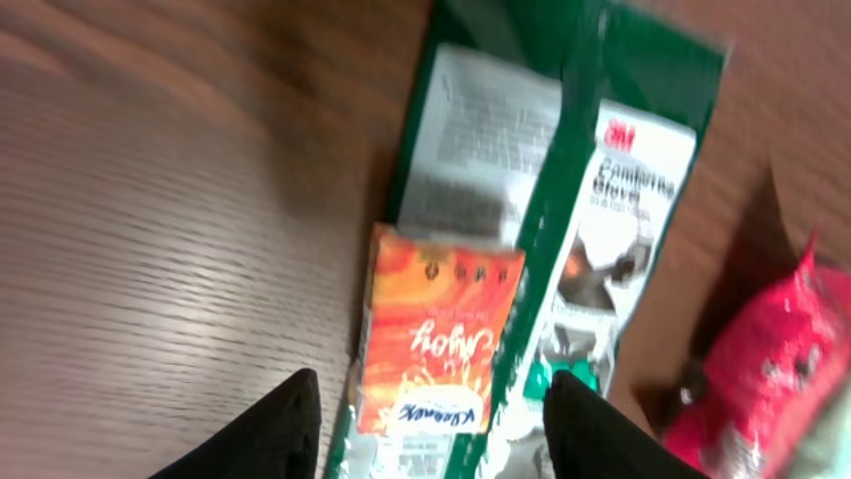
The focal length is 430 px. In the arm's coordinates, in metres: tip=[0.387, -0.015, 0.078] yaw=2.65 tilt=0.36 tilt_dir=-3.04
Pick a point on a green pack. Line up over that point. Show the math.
Green pack: at (565, 91)
Spot straight below the gripper: (381, 307)
Gap right in the image ≈ 0.079 m
Gap up in the image ≈ 0.072 m
Image right, in the arm's axes = (cos(yaw), sin(yaw)) = (cos(2.65), sin(2.65)) = (-0.882, 0.472)
Image up, in the arm's axes = (-sin(yaw), cos(yaw)) = (-0.472, -0.882)
Move = gap right * image right + gap up * image up = 0.079 * (-0.882, 0.472) + 0.072 * (-0.472, -0.882) = (-0.104, -0.026) m
Target = tip + move = (0.387, -0.015) + (-0.104, -0.026) = (0.283, -0.041) m
Length of the move = sqrt((-0.104)^2 + (-0.026)^2) = 0.107 m
Lined up before moving (within 0.02 m)? 0.107 >= 0.02, so no
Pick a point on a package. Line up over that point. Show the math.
Package: at (775, 365)
Spot straight below the gripper: (381, 307)
Gap right in the image ≈ 0.182 m
Gap up in the image ≈ -0.047 m
Image right, in the arm's axes = (cos(yaw), sin(yaw)) = (cos(2.65), sin(2.65)) = (-0.882, 0.472)
Image up, in the arm's axes = (-sin(yaw), cos(yaw)) = (-0.472, -0.882)
Move = gap right * image right + gap up * image up = 0.182 * (-0.882, 0.472) + (-0.047) * (-0.472, -0.882) = (-0.138, 0.127) m
Target = tip + move = (0.387, -0.015) + (-0.138, 0.127) = (0.249, 0.112) m
Length of the move = sqrt((-0.138)^2 + 0.127^2) = 0.188 m
Lined up before moving (within 0.02 m)? 0.188 >= 0.02, so no
